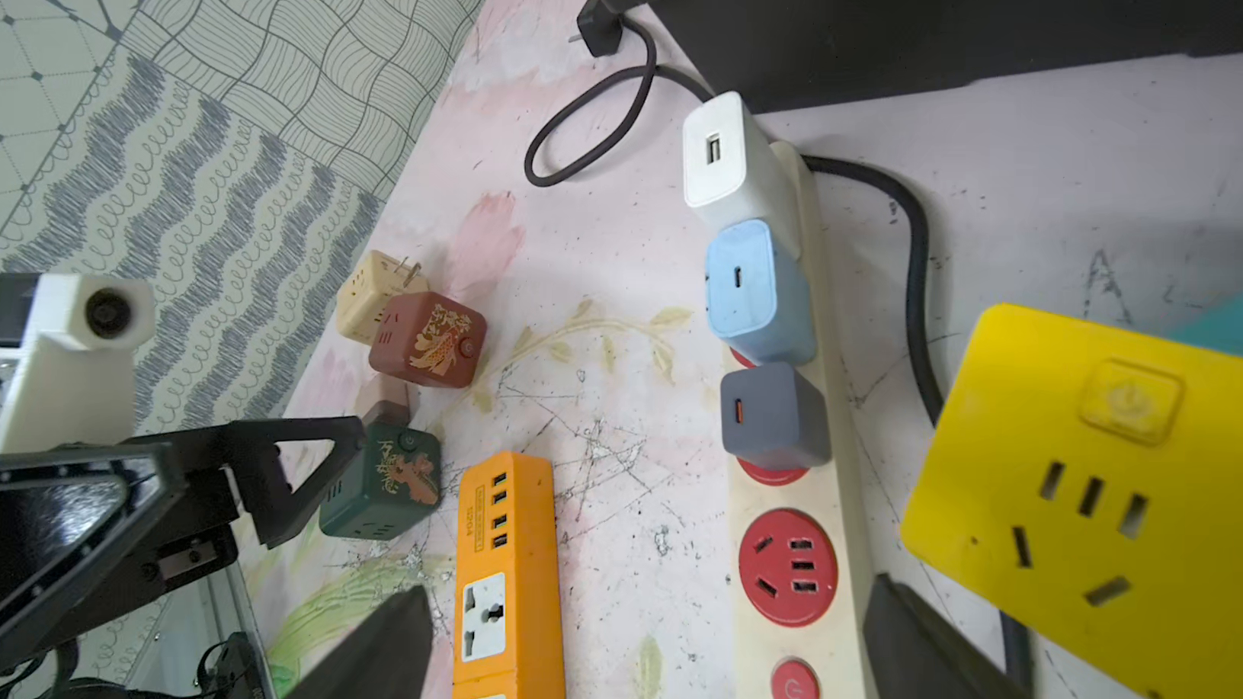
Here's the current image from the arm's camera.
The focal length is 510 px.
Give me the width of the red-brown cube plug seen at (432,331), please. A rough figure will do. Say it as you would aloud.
Seven centimetres.
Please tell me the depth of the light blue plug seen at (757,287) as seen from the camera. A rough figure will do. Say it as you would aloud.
Eighteen centimetres.
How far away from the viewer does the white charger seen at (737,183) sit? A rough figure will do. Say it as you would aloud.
Eighteen centimetres.
